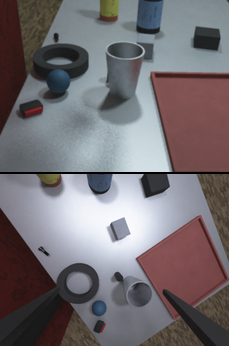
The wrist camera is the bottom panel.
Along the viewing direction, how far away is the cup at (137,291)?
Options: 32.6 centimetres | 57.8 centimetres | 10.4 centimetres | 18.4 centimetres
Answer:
32.6 centimetres
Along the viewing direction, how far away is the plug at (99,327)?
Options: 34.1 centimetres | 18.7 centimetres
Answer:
34.1 centimetres
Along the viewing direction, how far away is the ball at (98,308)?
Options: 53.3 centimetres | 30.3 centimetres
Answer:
30.3 centimetres
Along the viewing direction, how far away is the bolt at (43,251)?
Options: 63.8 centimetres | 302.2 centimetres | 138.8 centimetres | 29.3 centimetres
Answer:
29.3 centimetres
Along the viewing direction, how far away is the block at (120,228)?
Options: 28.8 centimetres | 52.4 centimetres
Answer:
28.8 centimetres
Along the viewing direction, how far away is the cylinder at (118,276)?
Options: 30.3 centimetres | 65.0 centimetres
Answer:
30.3 centimetres
